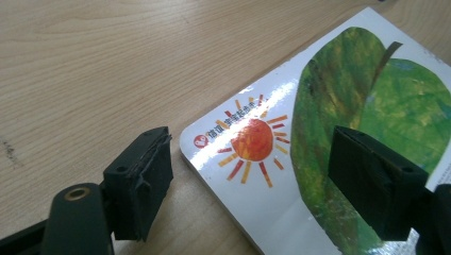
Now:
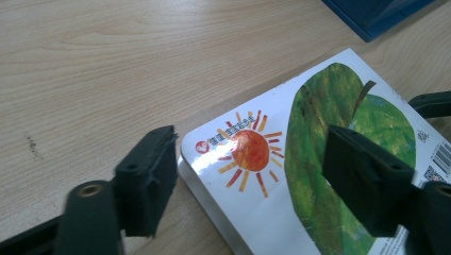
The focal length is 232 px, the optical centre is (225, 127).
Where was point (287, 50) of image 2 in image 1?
[294, 18]
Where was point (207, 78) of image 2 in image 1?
[207, 56]
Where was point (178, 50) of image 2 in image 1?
[170, 29]
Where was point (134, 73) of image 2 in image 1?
[123, 59]
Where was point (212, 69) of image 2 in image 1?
[211, 46]
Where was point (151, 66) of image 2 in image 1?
[142, 49]
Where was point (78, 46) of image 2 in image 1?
[55, 35]
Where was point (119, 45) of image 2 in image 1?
[103, 29]
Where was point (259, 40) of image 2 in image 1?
[260, 10]
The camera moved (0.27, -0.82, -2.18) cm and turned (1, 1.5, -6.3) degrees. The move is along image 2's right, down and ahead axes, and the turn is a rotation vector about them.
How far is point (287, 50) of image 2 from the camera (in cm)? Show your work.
Match in image 1: (294, 18)
Lens distortion: small
Corrected for the turn = (294, 18) rotated by (-1, -1.5, 6.3) degrees = (298, 31)
Disparity in y = 31 - 50 = -19 px
Pixels from centre = 31 - 127 = -96 px
Depth = (focal length · move down - pixels from centre · move ahead) / disparity = (232 · (-0.82) - (-96) · (-2.18)) / (-19) = (-190.24 - 209.28) / (-19) = -399.52 / (-19) = 21.0 cm
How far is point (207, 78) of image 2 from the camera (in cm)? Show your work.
Match in image 1: (207, 56)
Lens distortion: small
Corrected for the turn = (207, 56) rotated by (-1, -1.5, 6.3) degrees = (209, 58)
Disparity in y = 58 - 78 = -20 px
Pixels from centre = 58 - 127 = -69 px
Depth = (focal length · move down - pixels from centre · move ahead) / disparity = (232 · (-0.82) - (-69) · (-2.18)) / (-20) = (-190.24 - 150.42) / (-20) = -340.66 / (-20) = 17.0 cm
